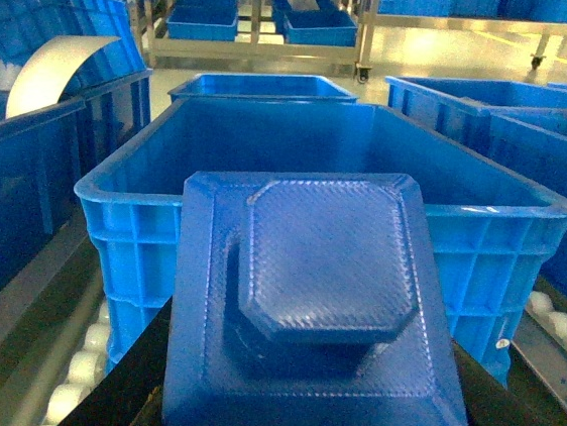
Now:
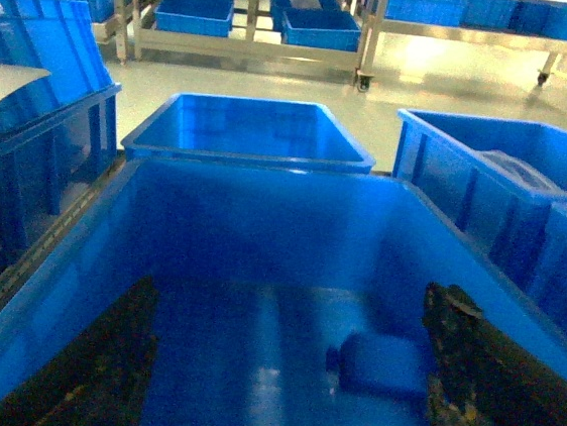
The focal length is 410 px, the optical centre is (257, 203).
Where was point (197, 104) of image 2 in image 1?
[216, 81]
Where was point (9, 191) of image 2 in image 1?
[89, 130]
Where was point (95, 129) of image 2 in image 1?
[136, 102]
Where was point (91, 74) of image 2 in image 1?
[131, 57]
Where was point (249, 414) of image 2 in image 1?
hidden
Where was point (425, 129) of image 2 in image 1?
[406, 86]
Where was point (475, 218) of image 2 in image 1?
hidden
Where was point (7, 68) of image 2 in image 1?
[89, 37]
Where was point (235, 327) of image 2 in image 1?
hidden
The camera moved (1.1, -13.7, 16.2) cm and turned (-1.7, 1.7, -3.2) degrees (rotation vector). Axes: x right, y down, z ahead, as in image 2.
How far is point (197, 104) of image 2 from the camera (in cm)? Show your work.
In image 1: (216, 81)
Lens distortion: small
Corrected for the turn = (216, 81) rotated by (1.7, -1.7, 3.2) degrees = (211, 65)
Disparity in y = 65 - 104 = -39 px
Pixels from centre = 65 - 203 = -138 px
Depth = (focal length · move down - pixels from centre · move ahead) / disparity = (410 · (-13.7) - (-138) · 16.2) / (-39) = (-5617 - (-2235.6)) / (-39) = -3381.4 / (-39) = 86.7 cm
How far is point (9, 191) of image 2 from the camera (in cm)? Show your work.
In image 1: (89, 130)
Lens distortion: small
Corrected for the turn = (89, 130) rotated by (1.7, -1.7, 3.2) degrees = (78, 107)
Disparity in y = 107 - 191 = -84 px
Pixels from centre = 107 - 203 = -96 px
Depth = (focal length · move down - pixels from centre · move ahead) / disparity = (410 · (-13.7) - (-96) · 16.2) / (-84) = (-5617 - (-1555.2)) / (-84) = -4061.8 / (-84) = 48.4 cm
